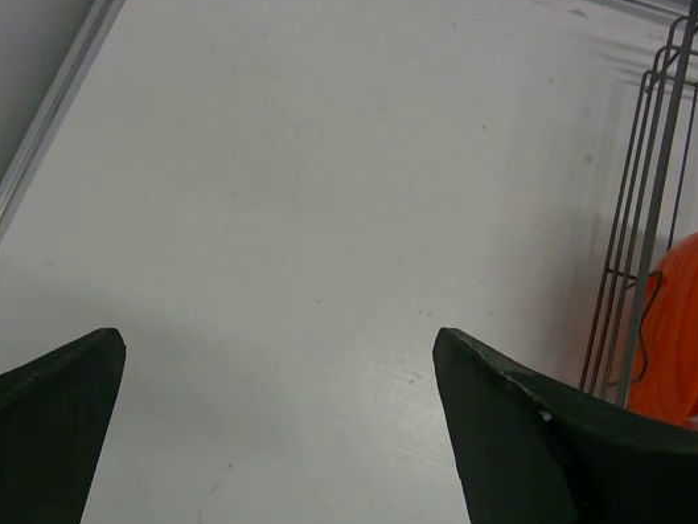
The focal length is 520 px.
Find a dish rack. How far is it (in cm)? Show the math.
Location: (672, 94)
Edge pixels: (621, 179), (687, 196)
Size in the image = √((687 − 621)² + (196 − 179)²) = 68 px
Physical size ≈ 5.9 cm
Depth = focal length × physical size ÷ size in the image = 520 × 5.9 ÷ 68 = 45.1 cm
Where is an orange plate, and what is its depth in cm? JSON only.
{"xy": [672, 392], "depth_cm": 31.9}
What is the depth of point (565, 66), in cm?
48.6
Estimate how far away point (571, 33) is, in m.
0.494
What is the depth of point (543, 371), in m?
0.431
